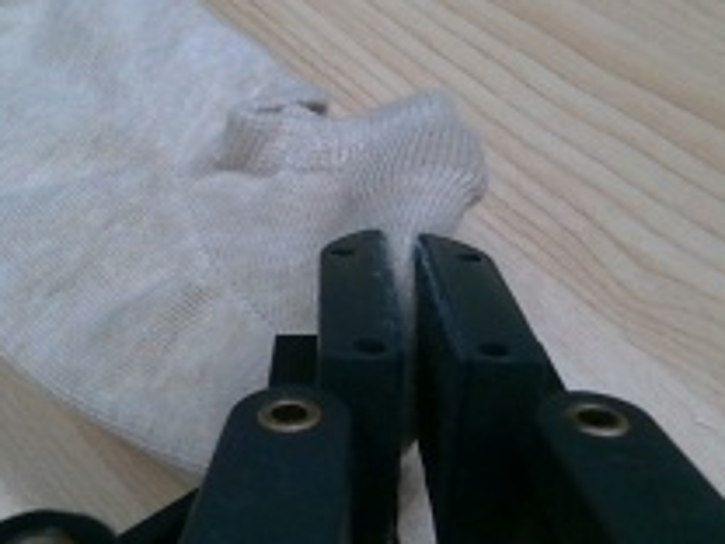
Estimate the camera's range to the sock at pixel [36, 183]. Use a full sentence.
Answer: Measured from the camera, the sock at pixel [36, 183] is 0.140 meters away.
Which object, point [573, 444] or point [33, 340], has more distance to the camera? Use a full sentence.
Answer: Given point [573, 444] and point [33, 340], the farther one from the lens is point [33, 340].
How far apart are the sock at pixel [36, 183] and point [33, 340] in real space, point to point? Use a full sentence.
Answer: distance from the sock at pixel [36, 183] to point [33, 340] is roughly 0.042 meters
